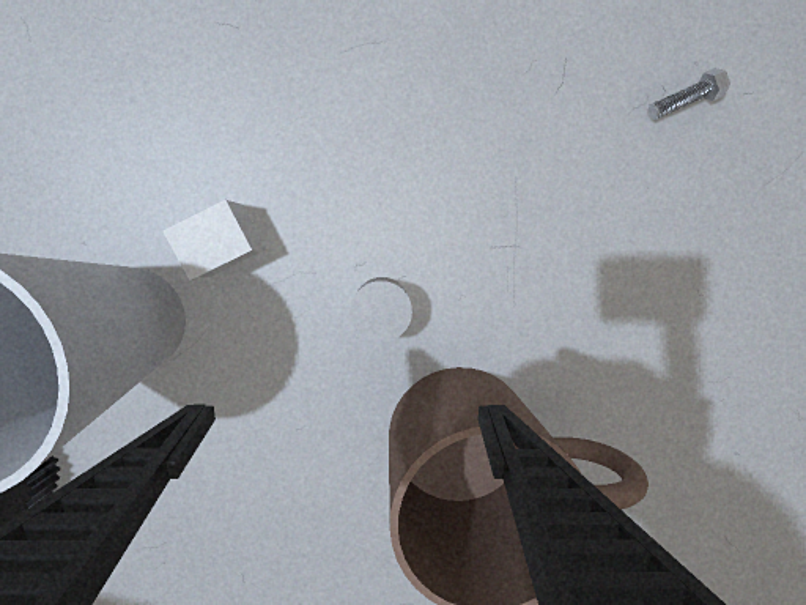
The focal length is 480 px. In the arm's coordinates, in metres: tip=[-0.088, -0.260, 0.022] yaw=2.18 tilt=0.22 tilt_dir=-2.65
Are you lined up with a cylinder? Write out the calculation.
Cylinder: pixel (381, 309)
Where the gripper would land: (365, 332)
Error right in the picture ≈ 0.008 m
Error up in the picture ≈ 0.011 m
Picture right, in the arm's axes = (cos(yaw), sin(yaw)) = (cos(2.18), sin(2.18)) = (-0.572, 0.820)
Picture up, in the arm's axes = (-sin(yaw), cos(yaw)) = (-0.820, -0.572)
Move = error right × picture right + error up × picture up = 0.008 × (-0.572, 0.820) + 0.011 × (-0.820, -0.572) = (-0.014, 0.000) m
Goal = tip + move = (-0.088, -0.260) + (-0.014, 0.000) = (-0.102, -0.260) m
Length of the move = √((-0.014)² + 0.000²) = 0.014 m
Lined up (within 0.02 m)? 0.014 < 0.02, so yes
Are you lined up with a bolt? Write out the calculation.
Bolt: pixel (704, 89)
Where the gripper would land: (365, 332)
Error right in the picture ≈ 0.164 m
Error up in the picture ≈ 0.116 m
Picture right, in the arm's axes = (cos(yaw), sin(yaw)) = (cos(2.18), sin(2.18)) = (-0.572, 0.820)
Picture up, in the arm's axes = (-sin(yaw), cos(yaw)) = (-0.820, -0.572)
Move = error right × picture right + error up × picture up = 0.164 × (-0.572, 0.820) + 0.116 × (-0.820, -0.572) = (-0.189, 0.068) m
Goal = tip + move = (-0.088, -0.260) + (-0.189, 0.068) = (-0.277, -0.192) m
Length of the move = √((-0.189)² + 0.068²) = 0.201 m
Lined up (within 0.02 m)? 0.201 ≥ 0.02, so no
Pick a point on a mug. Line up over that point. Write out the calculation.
Mug: pixel (463, 495)
Where the gripper would land: (365, 332)
Error right in the picture ≈ 0.052 m
Error up in the picture ≈ -0.093 m
Picture right, in the arm's axes = (cos(yaw), sin(yaw)) = (cos(2.18), sin(2.18)) = (-0.572, 0.820)
Picture up, in the arm's axes = (-sin(yaw), cos(yaw)) = (-0.820, -0.572)
Move = error right × picture right + error up × picture up = 0.052 × (-0.572, 0.820) + (-0.093) × (-0.820, -0.572) = (0.047, 0.096) m
Goal = tip + move = (-0.088, -0.260) + (0.047, 0.096) = (-0.041, -0.164) m
Length of the move = √(0.047² + 0.096²) = 0.107 m
Already lined up (within 0.02 m)? 0.107 ≥ 0.02, so no
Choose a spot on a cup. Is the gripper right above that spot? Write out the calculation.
Cup: pixel (88, 345)
Where the gripper would land: (365, 332)
Error right in the picture ≈ -0.084 m
Error up in the picture ≈ 0.010 m (as if seen from straight overhead; perspective puts the point's pixel below the landing spot)
Picture right, in the arm's axes = (cos(yaw), sin(yaw)) = (cos(2.18), sin(2.18)) = (-0.572, 0.820)
Picture up, in the arm's axes = (-sin(yaw), cos(yaw)) = (-0.820, -0.572)
Move = error right × picture right + error up × picture up = -0.084 × (-0.572, 0.820) + 0.010 × (-0.820, -0.572) = (0.040, -0.075) m
Goal = tip + move = (-0.088, -0.260) + (0.040, -0.075) = (-0.048, -0.335) m
Length of the move = √(0.040² + (-0.075)²) = 0.085 m
Lined up (within 0.02 m)? 0.085 ≥ 0.02, so no
